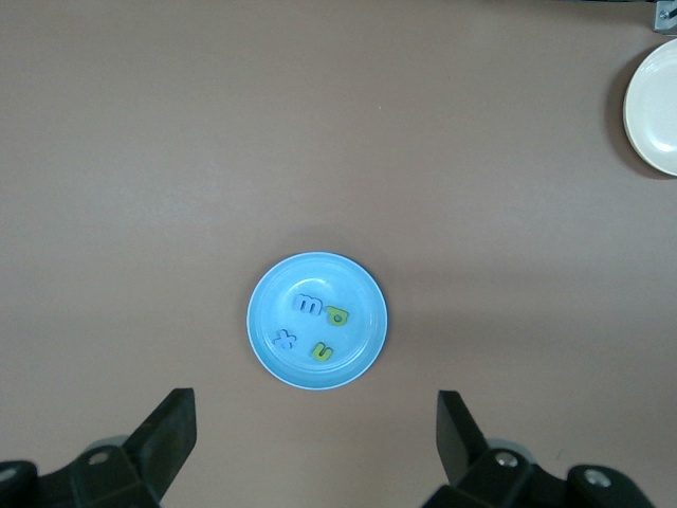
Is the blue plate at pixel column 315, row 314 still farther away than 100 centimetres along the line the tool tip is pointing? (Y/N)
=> N
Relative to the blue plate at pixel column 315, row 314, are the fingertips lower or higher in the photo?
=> lower
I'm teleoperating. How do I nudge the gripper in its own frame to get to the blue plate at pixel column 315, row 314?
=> left: 2.9 centimetres, down: 5.9 centimetres, forward: 43.6 centimetres
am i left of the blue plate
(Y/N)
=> N
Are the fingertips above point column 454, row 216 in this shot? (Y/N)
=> N
